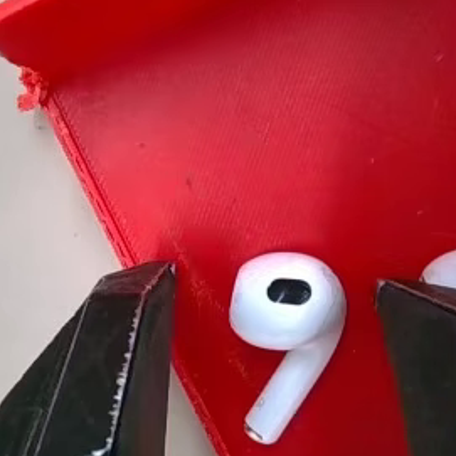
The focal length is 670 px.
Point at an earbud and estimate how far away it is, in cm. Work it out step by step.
Position in the image: (288, 303)
Opposite edges: (288, 253), (288, 421)
Apparent span = 421 − 253 = 168 px
Real span ≈ 2.7 cm
Depth = focal length × real span / apparent span = 670 × 2.7 / 168 = 10.8 cm
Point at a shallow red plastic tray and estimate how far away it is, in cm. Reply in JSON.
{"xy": [371, 59], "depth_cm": 10.7}
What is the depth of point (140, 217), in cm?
11.1
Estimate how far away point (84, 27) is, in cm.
9.0
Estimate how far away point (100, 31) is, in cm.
9.5
